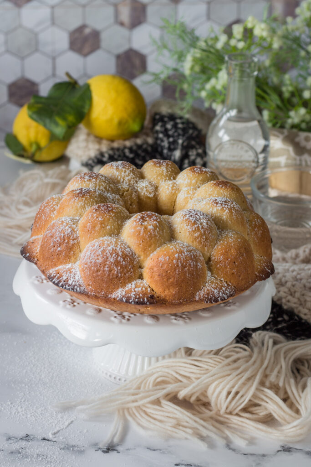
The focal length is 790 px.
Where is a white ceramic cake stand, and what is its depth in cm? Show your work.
Position in the image: (138, 330)
Edges: (28, 317), (263, 323)
Span in the image = √((263 - 28)² + (323 - 317)²) = 235 px
Real span ≈ 22.0 cm
Depth = focal length × real span / span in the image = 790 × 22.0 / 235 = 74.0 cm
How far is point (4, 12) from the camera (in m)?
1.24
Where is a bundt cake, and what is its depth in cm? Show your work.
Position in the image: (150, 239)
Edges: (32, 234), (271, 245)
Span in the image = √((271 - 32)² + (245 - 234)²) = 239 px
Real span ≈ 22.6 cm
Depth = focal length × real span / span in the image = 790 × 22.6 / 239 = 74.7 cm
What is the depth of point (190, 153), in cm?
108.7
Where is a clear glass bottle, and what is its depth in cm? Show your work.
Position in the image: (238, 127)
Edges: (237, 184), (241, 54)
Span in the image = √((241 - 237)² + (184 - 54)²) = 130 px
Real span ≈ 16.8 cm
Depth = focal length × real span / span in the image = 790 × 16.8 / 130 = 102.1 cm
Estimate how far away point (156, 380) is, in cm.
78.0
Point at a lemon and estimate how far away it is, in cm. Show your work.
Position in the image: (114, 108)
Edges: (107, 75), (121, 139)
Span in the image = √((121 - 107)² + (139 - 75)²) = 66 px
Real span ≈ 9.3 cm
Depth = focal length × real span / span in the image = 790 × 9.3 / 66 = 111.3 cm
